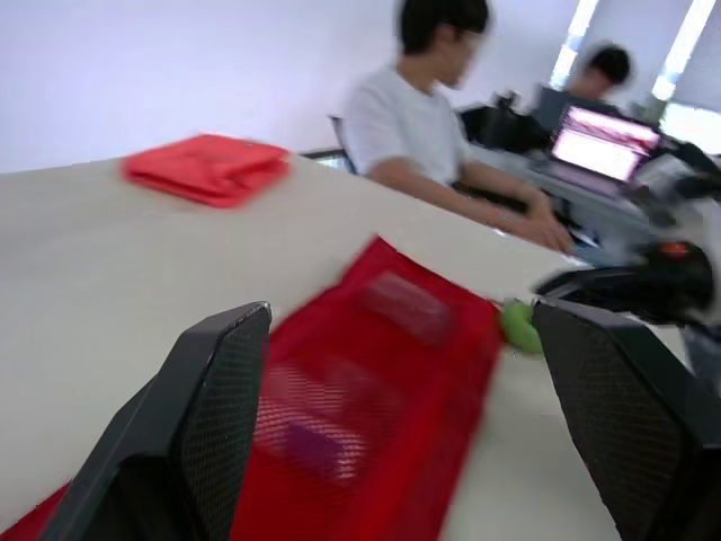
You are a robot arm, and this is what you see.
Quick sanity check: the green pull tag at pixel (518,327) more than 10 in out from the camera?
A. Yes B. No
A

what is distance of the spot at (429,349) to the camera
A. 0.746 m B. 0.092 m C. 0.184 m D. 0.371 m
D

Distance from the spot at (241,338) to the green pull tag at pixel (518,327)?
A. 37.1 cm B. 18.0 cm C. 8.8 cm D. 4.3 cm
A

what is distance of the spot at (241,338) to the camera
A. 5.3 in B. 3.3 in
B

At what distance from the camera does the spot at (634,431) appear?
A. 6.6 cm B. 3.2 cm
A

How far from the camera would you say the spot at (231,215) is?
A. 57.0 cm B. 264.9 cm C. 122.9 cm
A

